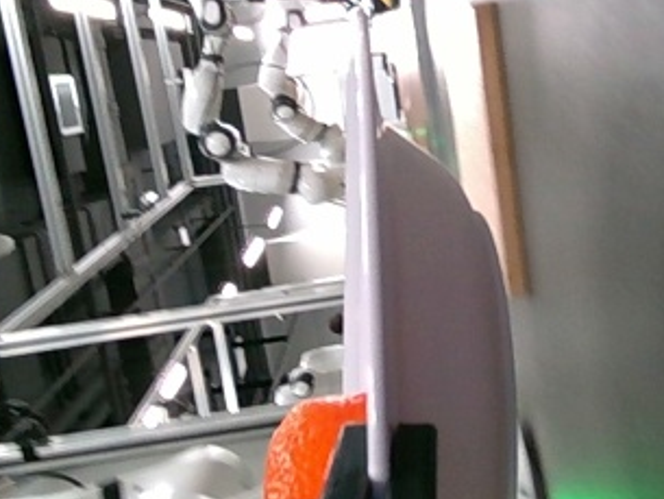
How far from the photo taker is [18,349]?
2.108 metres

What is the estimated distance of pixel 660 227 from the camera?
0.989ft

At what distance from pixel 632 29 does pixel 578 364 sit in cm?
26.1

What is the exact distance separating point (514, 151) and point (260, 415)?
91.6 centimetres

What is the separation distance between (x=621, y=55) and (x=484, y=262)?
0.174m

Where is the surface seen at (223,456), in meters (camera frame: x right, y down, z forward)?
(-0.111, 0.215, 0.918)

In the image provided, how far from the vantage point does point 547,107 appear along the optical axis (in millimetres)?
476

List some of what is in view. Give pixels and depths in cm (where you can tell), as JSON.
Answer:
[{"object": "orange", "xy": [316, 454]}, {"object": "plate", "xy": [425, 284], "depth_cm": 17.6}]

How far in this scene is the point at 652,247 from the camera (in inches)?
12.52

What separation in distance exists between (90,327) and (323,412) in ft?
6.515

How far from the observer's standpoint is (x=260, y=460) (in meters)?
1.327

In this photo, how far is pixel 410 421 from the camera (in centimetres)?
16.3

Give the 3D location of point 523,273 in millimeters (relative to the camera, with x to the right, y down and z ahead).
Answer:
(150, 19, 652)

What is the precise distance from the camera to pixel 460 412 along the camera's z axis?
0.168 m

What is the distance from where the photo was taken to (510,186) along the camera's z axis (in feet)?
2.066
